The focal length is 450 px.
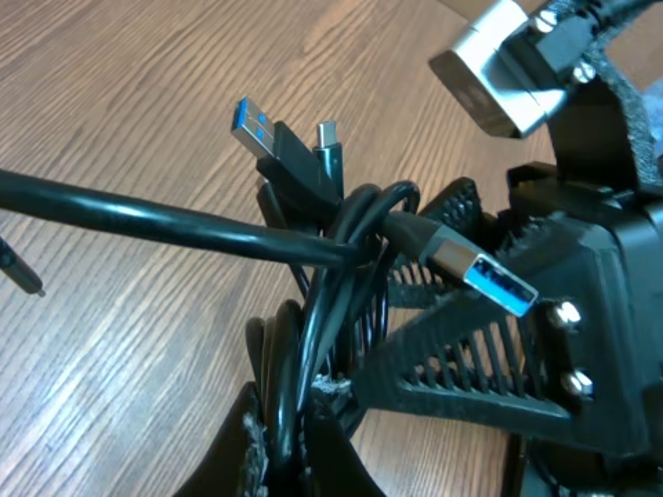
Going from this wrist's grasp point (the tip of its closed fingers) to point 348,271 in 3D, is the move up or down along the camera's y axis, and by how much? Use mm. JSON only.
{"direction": "up", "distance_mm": 28}

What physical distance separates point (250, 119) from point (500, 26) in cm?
8.3

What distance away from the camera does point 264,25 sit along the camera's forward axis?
53.1 centimetres

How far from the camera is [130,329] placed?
339mm

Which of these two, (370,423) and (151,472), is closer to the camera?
(151,472)

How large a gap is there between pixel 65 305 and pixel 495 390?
31.4cm

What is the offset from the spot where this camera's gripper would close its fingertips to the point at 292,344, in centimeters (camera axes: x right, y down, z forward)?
(0.1, -1.3, 0.2)

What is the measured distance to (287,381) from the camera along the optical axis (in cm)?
8.9

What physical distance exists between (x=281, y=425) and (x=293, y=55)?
20.39 inches

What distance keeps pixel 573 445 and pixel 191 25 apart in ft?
1.70

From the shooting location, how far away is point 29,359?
30.4 cm

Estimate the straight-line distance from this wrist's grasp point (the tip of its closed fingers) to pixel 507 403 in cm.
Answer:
7.6

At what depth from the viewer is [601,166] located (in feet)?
0.52

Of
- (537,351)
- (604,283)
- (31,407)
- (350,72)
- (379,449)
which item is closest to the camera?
(604,283)

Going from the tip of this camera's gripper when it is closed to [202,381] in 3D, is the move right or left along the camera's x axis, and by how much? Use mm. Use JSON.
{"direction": "left", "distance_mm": 93}

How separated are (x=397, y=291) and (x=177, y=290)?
21.9cm

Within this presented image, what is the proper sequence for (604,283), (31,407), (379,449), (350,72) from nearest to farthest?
(604,283) < (31,407) < (379,449) < (350,72)

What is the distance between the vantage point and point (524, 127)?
0.489 feet

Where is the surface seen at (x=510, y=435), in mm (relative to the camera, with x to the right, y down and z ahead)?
(166, 176, 434)

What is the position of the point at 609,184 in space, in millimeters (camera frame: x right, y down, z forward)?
(93, -21, 158)

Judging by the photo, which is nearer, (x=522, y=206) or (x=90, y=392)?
(x=522, y=206)

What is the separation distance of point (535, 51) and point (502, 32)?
12 millimetres

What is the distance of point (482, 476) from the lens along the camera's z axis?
1.336 ft

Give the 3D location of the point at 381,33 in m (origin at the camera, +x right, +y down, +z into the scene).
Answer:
(0.066, -0.288, 0.607)

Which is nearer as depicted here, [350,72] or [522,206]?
[522,206]

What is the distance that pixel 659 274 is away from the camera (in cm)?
12.7

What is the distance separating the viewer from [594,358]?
0.418 feet
